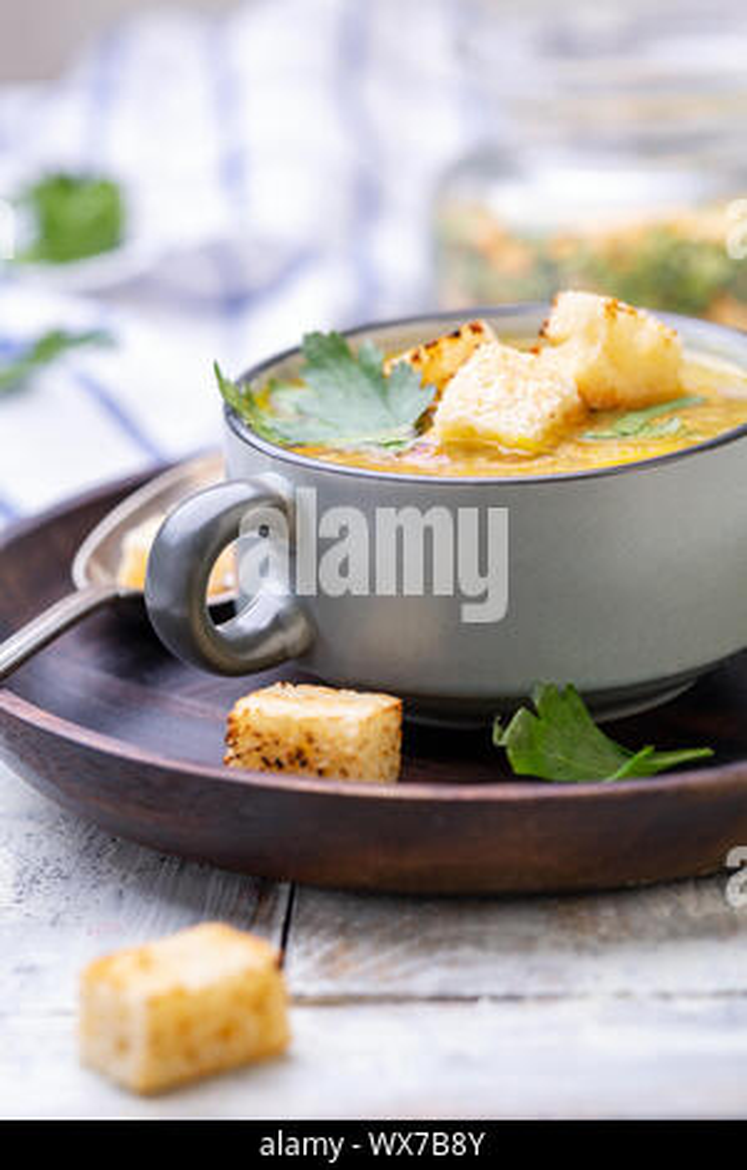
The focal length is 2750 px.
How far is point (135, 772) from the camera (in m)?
0.446
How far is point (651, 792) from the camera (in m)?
0.426
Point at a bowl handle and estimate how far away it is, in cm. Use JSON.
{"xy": [190, 581], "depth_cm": 46.5}
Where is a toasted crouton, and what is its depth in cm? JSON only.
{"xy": [183, 1009], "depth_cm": 40.2}
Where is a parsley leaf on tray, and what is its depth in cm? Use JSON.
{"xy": [576, 743], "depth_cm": 45.8}
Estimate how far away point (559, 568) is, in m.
0.463
